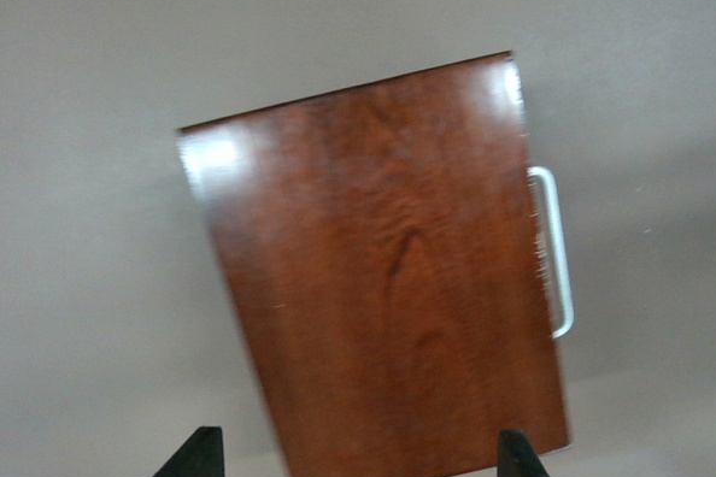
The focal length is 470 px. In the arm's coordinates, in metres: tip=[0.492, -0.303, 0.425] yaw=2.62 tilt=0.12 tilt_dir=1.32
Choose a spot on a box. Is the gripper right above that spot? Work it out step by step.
Box: pixel (386, 271)
Spot straight below the gripper: (368, 297)
Error right in the image ≈ 0.015 m
Error up in the image ≈ 0.021 m
Image right, in the arm's axes = (cos(yaw), sin(yaw)) = (cos(2.62), sin(2.62)) = (-0.867, 0.498)
Image up, in the arm's axes = (-sin(yaw), cos(yaw)) = (-0.498, -0.867)
Move = error right × image right + error up × image up = 0.015 × (-0.867, 0.498) + 0.021 × (-0.498, -0.867) = (-0.023, -0.011) m
Target = tip + move = (0.492, -0.303) + (-0.023, -0.011) = (0.469, -0.314) m
Distance to move = √((-0.023)² + (-0.011)²) = 0.025 m
Lined up (within 0.02 m)? 0.025 ≥ 0.02, so no
